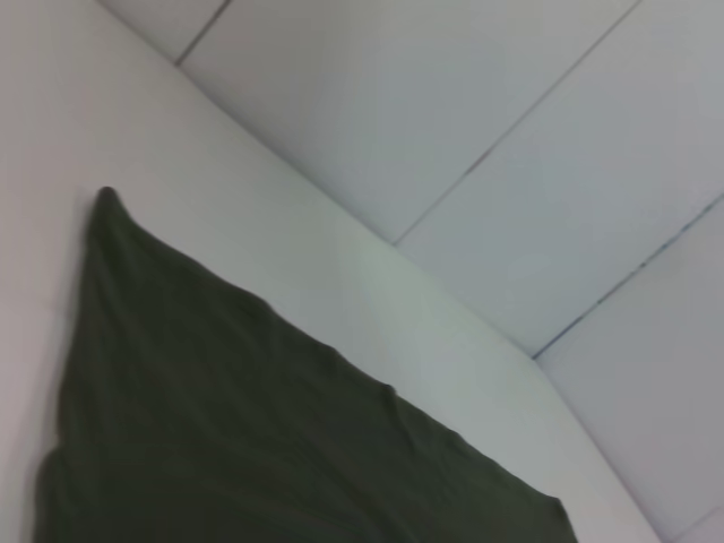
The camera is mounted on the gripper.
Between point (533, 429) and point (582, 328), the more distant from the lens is point (582, 328).
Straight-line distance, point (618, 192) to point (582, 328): 24.1 cm.
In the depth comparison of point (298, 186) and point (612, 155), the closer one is point (298, 186).
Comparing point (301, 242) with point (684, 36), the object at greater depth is point (684, 36).
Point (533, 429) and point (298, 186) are 41.7 cm apart.
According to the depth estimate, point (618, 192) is 105.7 cm from the camera.
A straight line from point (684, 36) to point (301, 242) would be 63.2 cm long.
